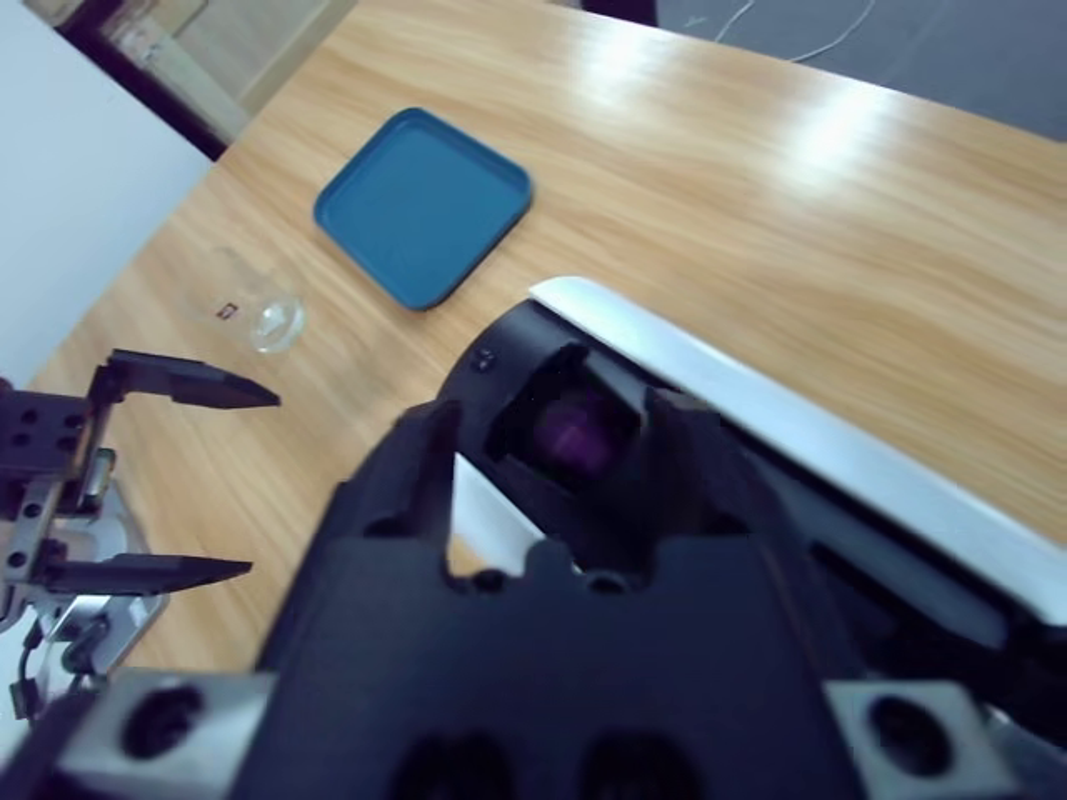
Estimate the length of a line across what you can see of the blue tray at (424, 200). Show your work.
Actual span ≈ 16.8 cm
Edges: (363, 267), (478, 142)
Apparent span = √((478 − 363)² + (267 − 142)²) = 170 px
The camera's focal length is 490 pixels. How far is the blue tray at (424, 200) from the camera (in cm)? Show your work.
Depth = focal length × actual span ÷ apparent span = 490 × 16.8 ÷ 170 = 48.4 cm
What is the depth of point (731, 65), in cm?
41.7
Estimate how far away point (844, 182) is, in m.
0.352
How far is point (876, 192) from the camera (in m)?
0.342
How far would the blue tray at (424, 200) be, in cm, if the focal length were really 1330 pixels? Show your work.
Depth = focal length × actual span ÷ apparent span = 1330 × 16.8 ÷ 170 = 131.4 cm
